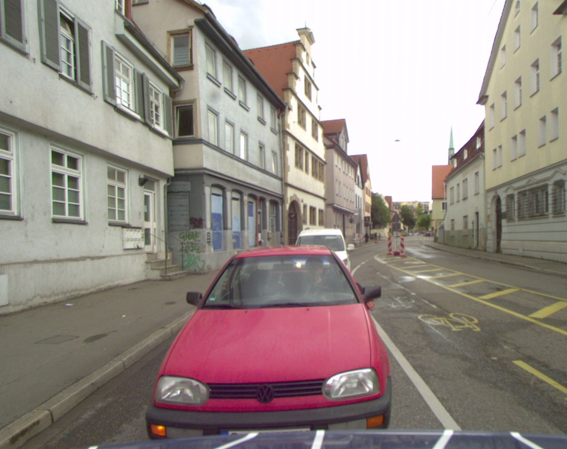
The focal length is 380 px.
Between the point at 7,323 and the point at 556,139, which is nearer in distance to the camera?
the point at 7,323

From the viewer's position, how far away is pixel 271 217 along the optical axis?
22842 mm

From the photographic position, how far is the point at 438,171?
6156cm

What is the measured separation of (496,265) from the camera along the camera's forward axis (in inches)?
702

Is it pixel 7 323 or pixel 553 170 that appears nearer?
pixel 7 323

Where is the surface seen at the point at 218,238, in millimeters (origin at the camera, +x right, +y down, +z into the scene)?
(-2560, 602, 15886)

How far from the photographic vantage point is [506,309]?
7433 mm

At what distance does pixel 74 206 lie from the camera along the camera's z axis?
9.57 metres

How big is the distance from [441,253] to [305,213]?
1085cm

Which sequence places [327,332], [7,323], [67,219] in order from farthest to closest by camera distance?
1. [67,219]
2. [7,323]
3. [327,332]

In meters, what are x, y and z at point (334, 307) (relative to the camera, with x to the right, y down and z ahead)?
(0.59, 0.92, 4.12)

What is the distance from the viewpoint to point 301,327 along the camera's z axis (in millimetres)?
3125

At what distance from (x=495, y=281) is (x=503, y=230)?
1339 cm

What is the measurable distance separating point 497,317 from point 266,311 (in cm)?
500

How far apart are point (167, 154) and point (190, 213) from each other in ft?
7.31

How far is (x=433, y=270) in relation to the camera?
15845 mm

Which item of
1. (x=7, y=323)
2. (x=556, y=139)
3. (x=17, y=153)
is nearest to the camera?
(x=7, y=323)

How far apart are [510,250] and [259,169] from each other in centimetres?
1563

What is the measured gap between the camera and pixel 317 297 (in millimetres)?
4144

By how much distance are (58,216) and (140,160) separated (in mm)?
3509

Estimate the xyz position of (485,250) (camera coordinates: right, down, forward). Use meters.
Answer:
(14.92, 1.89, 26.29)

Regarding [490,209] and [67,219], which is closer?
[67,219]

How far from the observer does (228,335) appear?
3.07 metres
